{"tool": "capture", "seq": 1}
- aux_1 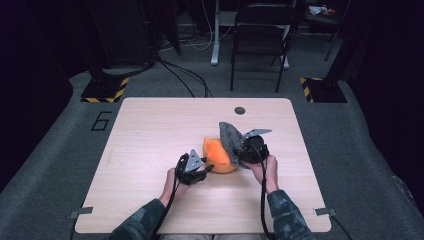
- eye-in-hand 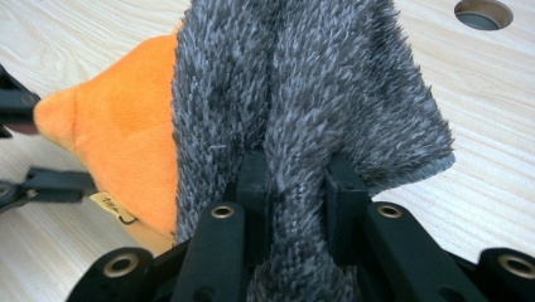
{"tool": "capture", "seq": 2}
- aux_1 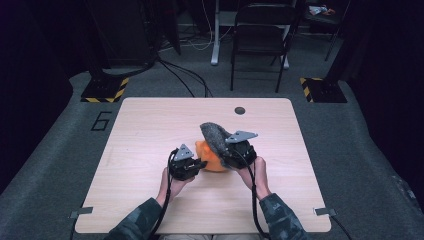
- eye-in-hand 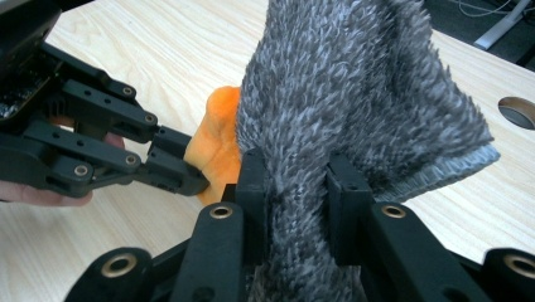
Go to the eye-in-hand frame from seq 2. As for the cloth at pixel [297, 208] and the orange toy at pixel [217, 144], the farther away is the orange toy.
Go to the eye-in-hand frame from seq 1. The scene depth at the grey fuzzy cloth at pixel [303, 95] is 9 cm.
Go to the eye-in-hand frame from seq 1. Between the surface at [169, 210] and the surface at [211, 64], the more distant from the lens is the surface at [169, 210].
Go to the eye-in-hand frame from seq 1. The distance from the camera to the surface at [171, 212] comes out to 12 cm.
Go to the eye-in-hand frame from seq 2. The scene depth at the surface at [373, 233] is 7 cm.
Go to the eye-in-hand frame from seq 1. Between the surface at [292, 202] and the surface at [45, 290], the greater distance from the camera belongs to the surface at [45, 290].
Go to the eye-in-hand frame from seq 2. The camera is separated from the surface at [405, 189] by 11 cm.
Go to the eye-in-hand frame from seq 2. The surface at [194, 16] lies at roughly 40 cm from the camera.
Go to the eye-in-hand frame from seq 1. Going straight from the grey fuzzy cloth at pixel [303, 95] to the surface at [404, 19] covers 25 cm.
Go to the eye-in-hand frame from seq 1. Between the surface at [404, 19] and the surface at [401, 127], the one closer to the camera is the surface at [401, 127].
